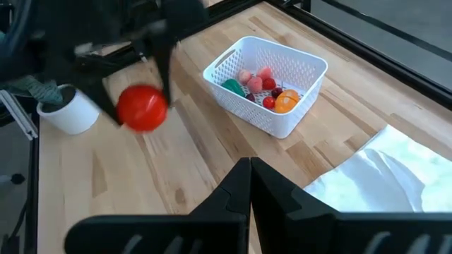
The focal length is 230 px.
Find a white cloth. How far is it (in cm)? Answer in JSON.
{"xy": [393, 178], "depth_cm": 31.6}
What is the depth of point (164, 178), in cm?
42.0
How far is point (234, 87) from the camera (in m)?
0.466
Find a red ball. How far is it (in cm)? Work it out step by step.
Location: (142, 106)
Edges: (119, 96), (164, 119)
Span in the image = √((164 - 119)² + (119 - 96)²) = 51 px
Physical span ≈ 5.1 cm
Depth = focal length × physical span / span in the image = 230 × 5.1 / 51 = 23.0 cm
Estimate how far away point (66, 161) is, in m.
0.487
